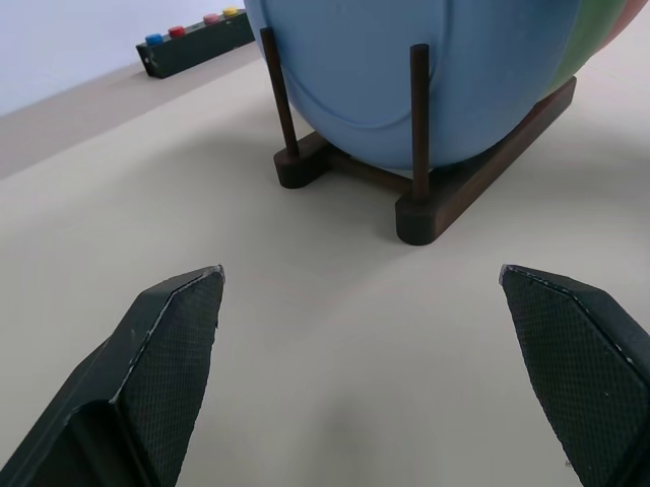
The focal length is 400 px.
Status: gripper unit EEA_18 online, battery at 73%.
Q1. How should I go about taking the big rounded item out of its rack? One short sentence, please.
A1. Grip it by the rim and lift it straight up, clear of the rods.

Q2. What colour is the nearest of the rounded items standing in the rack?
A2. Light blue

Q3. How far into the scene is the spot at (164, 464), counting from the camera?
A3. approximately 6.6 centimeters

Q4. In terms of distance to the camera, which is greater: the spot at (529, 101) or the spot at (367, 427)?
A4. the spot at (529, 101)

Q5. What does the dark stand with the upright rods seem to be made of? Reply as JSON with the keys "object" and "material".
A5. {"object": "dark stand with upright rods", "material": "wood"}

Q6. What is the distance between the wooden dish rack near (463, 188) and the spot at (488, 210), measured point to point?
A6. approximately 2.1 centimeters

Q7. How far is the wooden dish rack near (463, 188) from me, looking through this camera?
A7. approximately 22.6 centimeters

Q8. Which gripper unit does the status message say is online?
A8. EEA_18

